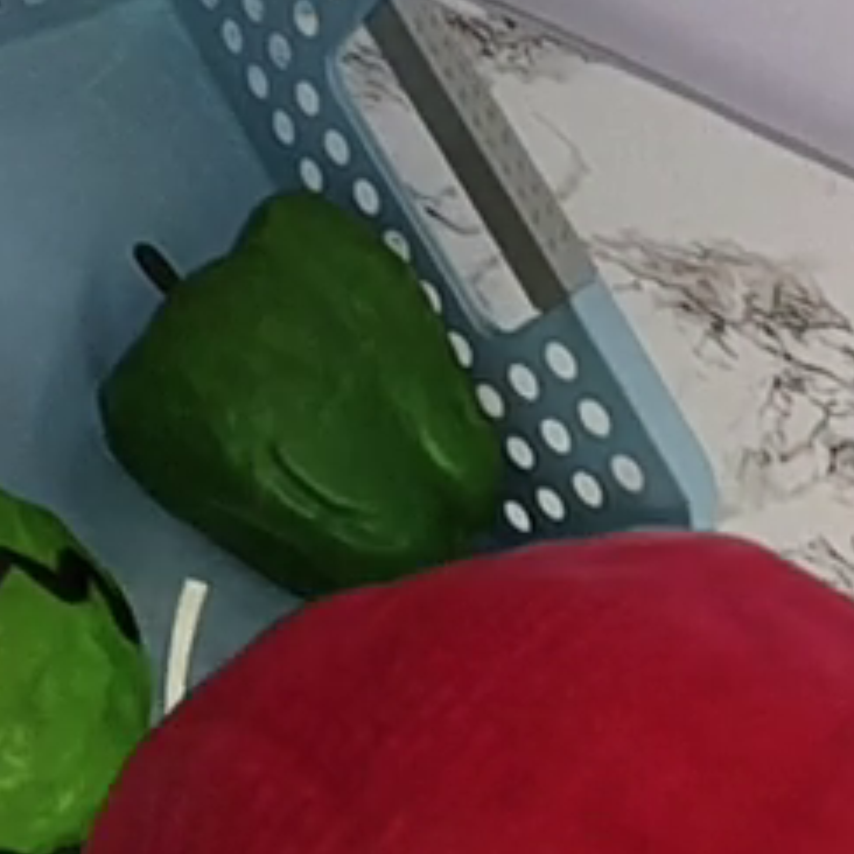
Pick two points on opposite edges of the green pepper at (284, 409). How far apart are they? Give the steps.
Real size ≈ 7.6 cm
Edges: (141, 484), (443, 328)
Size in pixels = √((443 - 141)² + (484 - 328)²) = 340 px
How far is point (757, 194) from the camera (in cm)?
42.7
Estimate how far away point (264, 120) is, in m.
0.309
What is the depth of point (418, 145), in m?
0.289
